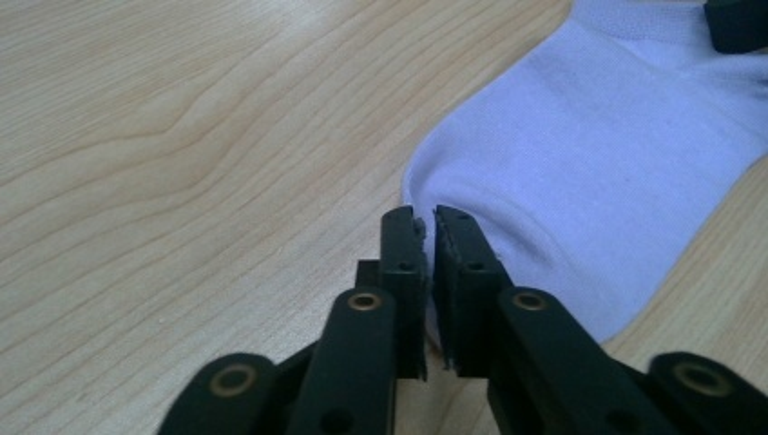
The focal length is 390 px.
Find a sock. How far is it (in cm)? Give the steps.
Location: (596, 151)
Edges: (502, 76), (696, 230)
Size in the image = sqrt((696 - 502)^2 + (230 - 76)^2) = 248 px
Physical size: about 7.6 cm
Distance = focal length * physical size / size in the image = 390 * 7.6 / 248 = 12.0 cm
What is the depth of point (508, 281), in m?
0.076
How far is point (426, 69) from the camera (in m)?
0.150
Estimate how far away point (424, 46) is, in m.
0.155
